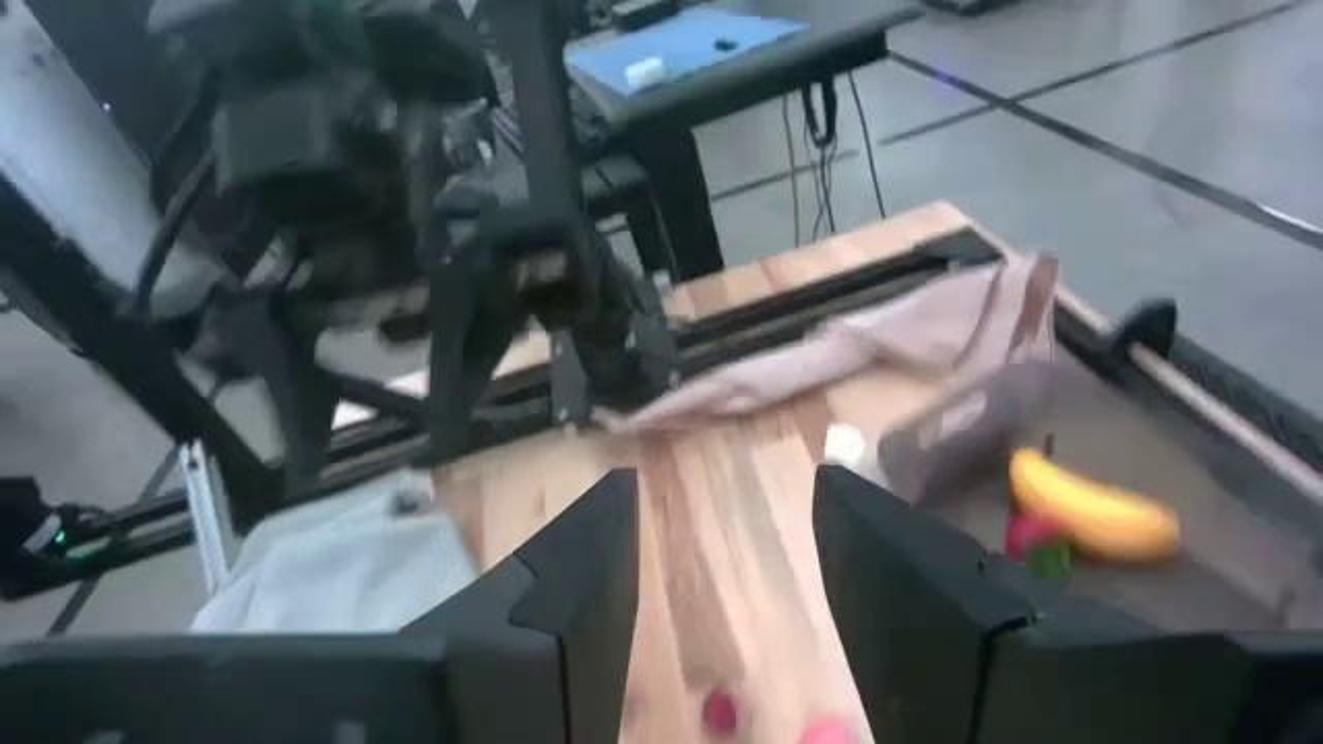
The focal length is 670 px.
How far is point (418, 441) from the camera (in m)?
0.655
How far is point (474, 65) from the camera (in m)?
0.360
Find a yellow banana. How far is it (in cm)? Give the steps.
Position in the image: (1123, 528)
Endpoints: (1077, 544), (1102, 485)
Size in the image = √((1102 − 1077)² + (544 − 485)²) = 64 px
Actual size ≈ 3.8 cm
Distance = focal length × actual size ÷ size in the image = 670 × 3.8 ÷ 64 = 39.8 cm
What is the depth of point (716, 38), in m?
1.015
